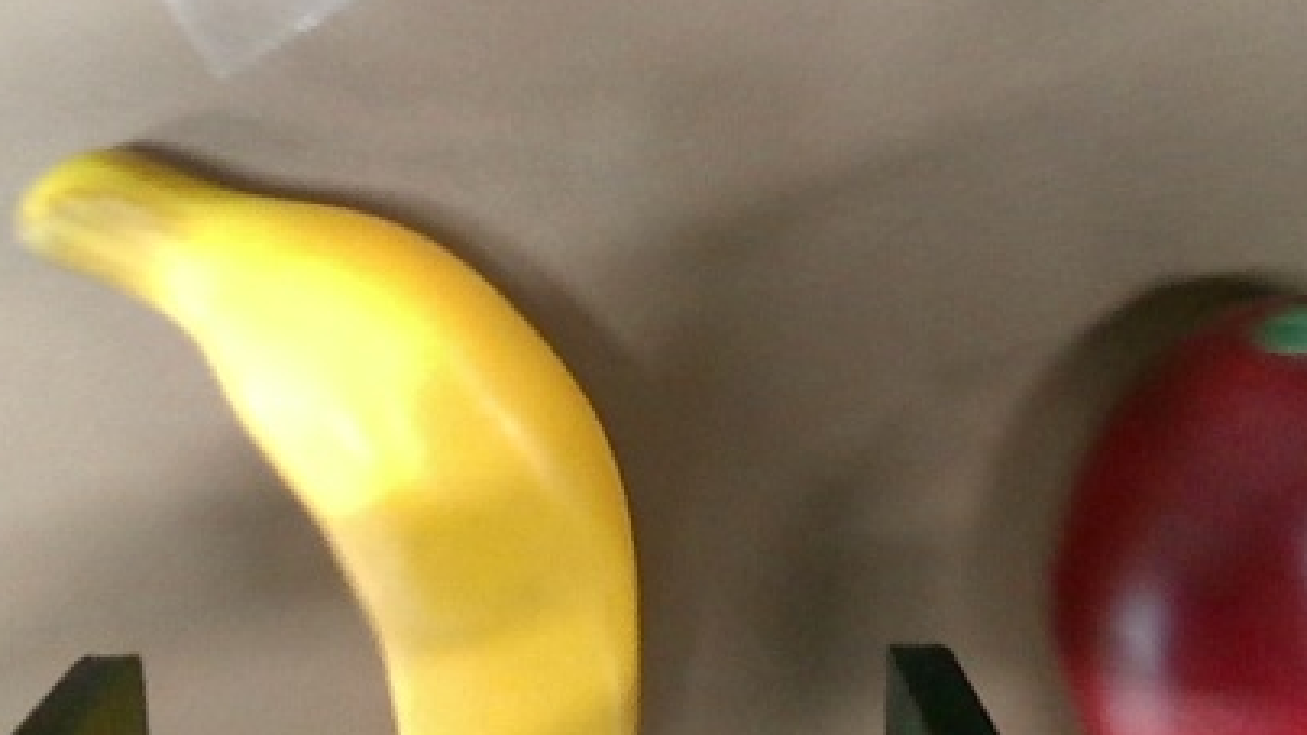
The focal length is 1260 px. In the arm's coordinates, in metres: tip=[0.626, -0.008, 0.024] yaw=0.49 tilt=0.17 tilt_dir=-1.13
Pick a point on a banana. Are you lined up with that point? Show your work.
Banana: at (441, 500)
Going straight down, the gripper lands at: (523, 679)
Error right in the picture ≈ -0.009 m
Error up in the picture ≈ 0.025 m
Picture right, in the arm's axes = (cos(yaw), sin(yaw)) = (cos(0.49), sin(0.49)) = (0.882, 0.471)
Picture up, in the arm's axes = (-sin(yaw), cos(yaw)) = (-0.471, 0.882)
Move = error right · picture right + error up · picture up = -0.009 · (0.882, 0.471) + 0.025 · (-0.471, 0.882) = (-0.020, 0.018) m
New position = tip + move = (0.626, -0.008) + (-0.020, 0.018) = (0.606, 0.010) m
Distance to move = √((-0.020)² + 0.018²) = 0.027 m
Lined up (within 0.02 m)? 0.027 ≥ 0.02, so no
